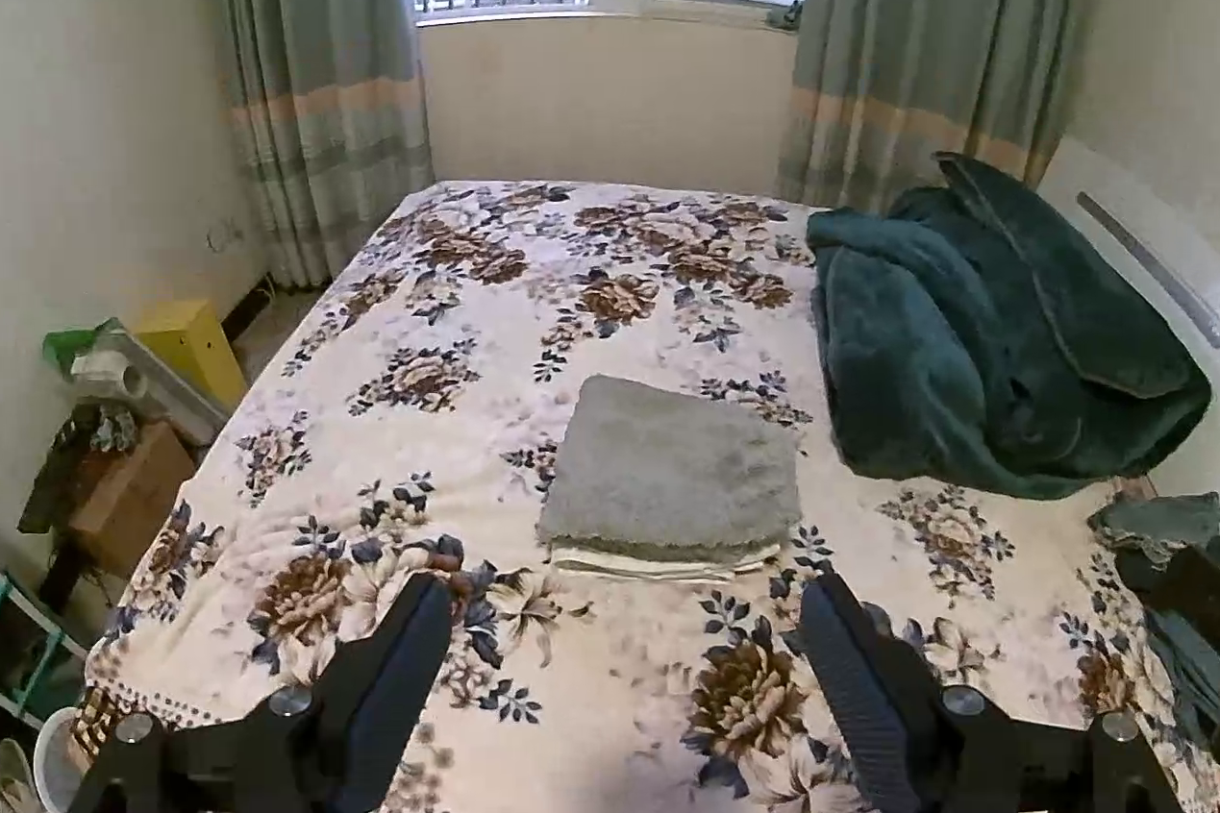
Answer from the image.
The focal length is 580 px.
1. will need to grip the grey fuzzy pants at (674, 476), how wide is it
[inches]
11.8
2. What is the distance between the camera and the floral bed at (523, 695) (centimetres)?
55.4
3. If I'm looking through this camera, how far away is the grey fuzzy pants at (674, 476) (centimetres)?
68.1
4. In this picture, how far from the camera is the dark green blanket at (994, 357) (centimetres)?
76.9
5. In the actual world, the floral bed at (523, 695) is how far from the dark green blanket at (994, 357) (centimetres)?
82.1
